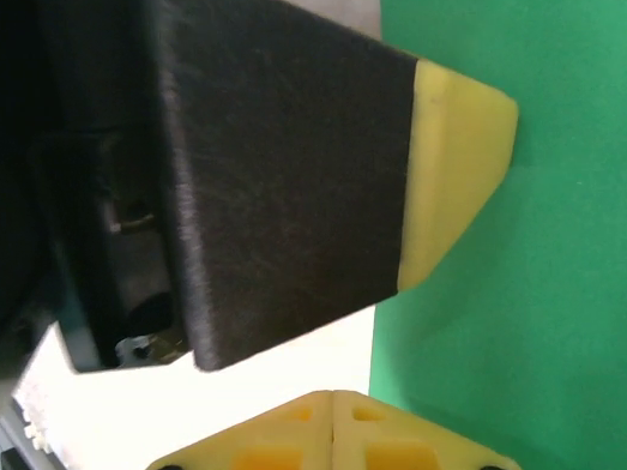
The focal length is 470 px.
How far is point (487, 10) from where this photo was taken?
0.304ft

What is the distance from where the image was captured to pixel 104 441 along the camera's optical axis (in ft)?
0.849

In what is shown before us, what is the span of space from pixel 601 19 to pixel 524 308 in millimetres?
56

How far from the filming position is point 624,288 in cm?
8.4

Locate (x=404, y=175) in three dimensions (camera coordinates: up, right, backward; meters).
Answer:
(0.010, 0.015, -0.078)

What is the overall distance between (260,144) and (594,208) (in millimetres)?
64

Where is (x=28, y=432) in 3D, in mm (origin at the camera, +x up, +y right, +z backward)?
(-144, -209, -350)

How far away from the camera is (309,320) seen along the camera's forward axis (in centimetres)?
7.7

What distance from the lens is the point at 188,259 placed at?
61mm

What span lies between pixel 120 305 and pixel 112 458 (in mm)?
232

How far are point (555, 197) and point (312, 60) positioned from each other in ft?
0.187

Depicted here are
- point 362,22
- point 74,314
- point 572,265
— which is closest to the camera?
point 74,314

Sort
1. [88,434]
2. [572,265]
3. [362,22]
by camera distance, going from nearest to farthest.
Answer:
[572,265], [362,22], [88,434]

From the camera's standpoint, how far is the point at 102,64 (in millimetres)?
55

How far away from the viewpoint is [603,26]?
8.0cm

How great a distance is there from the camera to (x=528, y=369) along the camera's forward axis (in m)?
0.098

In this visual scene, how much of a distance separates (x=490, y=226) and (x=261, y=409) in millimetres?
104

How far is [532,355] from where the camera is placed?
0.318 feet

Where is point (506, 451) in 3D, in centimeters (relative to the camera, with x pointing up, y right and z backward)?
(-4.9, 4.3, -10.4)

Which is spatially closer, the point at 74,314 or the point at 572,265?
the point at 74,314

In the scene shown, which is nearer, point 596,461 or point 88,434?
point 596,461

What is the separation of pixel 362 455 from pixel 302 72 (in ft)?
0.176
